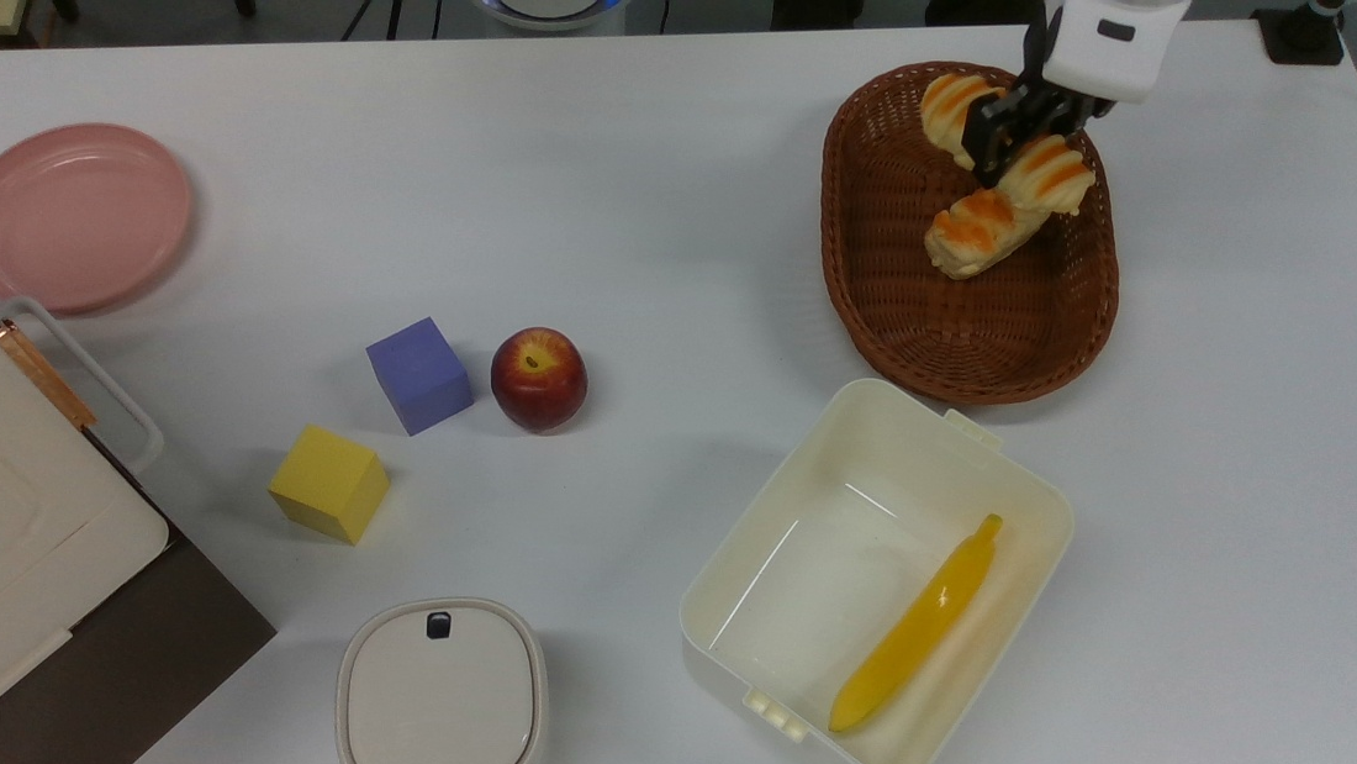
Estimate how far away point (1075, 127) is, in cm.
82.7
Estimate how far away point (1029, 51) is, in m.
0.740
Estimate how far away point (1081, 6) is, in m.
0.652
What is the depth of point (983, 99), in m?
0.763
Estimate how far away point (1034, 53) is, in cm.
73.7
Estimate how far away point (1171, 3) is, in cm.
64.9
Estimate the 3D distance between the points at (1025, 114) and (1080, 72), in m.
0.117
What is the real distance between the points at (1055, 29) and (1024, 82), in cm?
8.3
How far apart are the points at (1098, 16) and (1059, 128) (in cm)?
19.6
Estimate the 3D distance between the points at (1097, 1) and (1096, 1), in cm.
0.1
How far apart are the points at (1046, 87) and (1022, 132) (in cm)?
4.7
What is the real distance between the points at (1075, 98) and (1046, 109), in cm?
2.9
